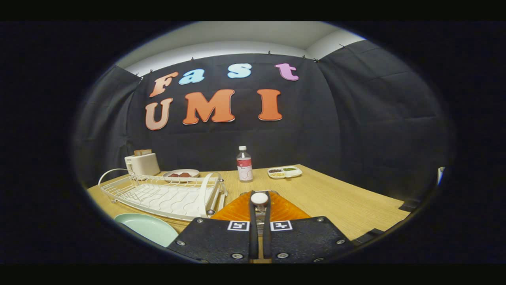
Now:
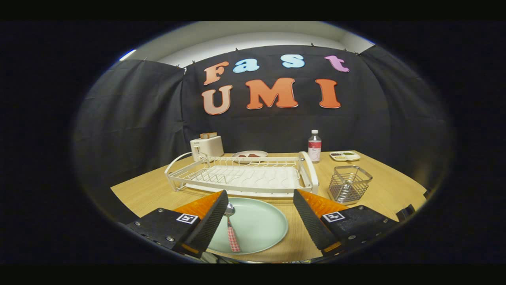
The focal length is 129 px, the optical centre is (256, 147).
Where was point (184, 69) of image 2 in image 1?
[141, 78]
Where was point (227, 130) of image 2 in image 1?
[164, 146]
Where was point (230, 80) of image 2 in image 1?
[172, 93]
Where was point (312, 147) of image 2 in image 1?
[240, 166]
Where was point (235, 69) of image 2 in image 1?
[180, 81]
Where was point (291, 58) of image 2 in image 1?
[239, 68]
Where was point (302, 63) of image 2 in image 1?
[248, 73]
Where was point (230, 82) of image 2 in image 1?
[172, 95]
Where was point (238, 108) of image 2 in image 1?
[175, 123]
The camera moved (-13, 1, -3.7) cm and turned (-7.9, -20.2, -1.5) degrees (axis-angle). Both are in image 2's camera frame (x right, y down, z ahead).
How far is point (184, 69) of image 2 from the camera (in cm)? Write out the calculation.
Same point in image 1: (141, 78)
Lens distortion: too large to triangulate
Estimated depth ~ 95.9 cm
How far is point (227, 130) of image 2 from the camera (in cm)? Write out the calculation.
Same point in image 1: (164, 146)
Lens distortion: too large to triangulate
Estimated depth ~ 94.2 cm
